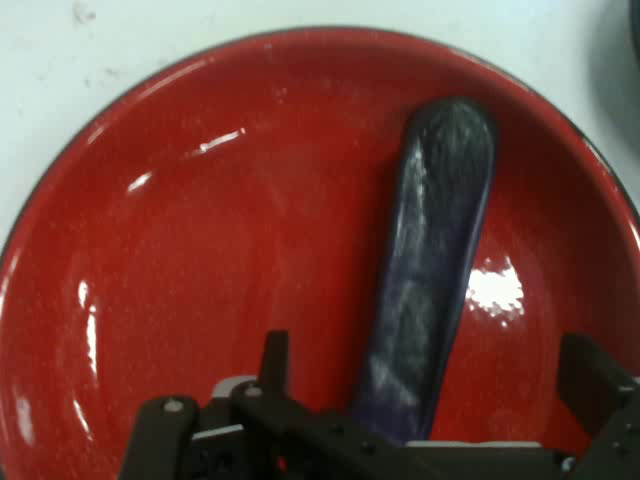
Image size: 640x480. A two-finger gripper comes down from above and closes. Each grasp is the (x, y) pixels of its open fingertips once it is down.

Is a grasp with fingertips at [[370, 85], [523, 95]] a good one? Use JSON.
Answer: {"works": false, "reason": "misses"}

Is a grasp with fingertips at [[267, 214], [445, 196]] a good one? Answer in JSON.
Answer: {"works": false, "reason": "finger_hits_object"}

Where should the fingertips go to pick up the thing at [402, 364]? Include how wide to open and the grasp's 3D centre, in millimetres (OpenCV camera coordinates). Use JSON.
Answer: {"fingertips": [[352, 262], [497, 288]], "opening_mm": 58, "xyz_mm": [41, 14, 242]}

